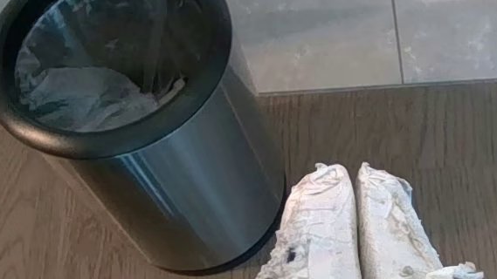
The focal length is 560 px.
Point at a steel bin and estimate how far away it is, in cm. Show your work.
Pixel: (178, 182)
Endpoints: (80, 183), (231, 19)
Span in pixels = sqrt((231 - 80)**2 + (183 - 19)**2) = 223 px
Actual span ~ 18.5 cm
Distance = focal length * actual span / span in pixels = 560 * 18.5 / 223 = 46.5 cm
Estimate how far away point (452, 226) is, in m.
0.73
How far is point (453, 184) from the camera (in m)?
0.75
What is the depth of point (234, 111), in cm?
49.1
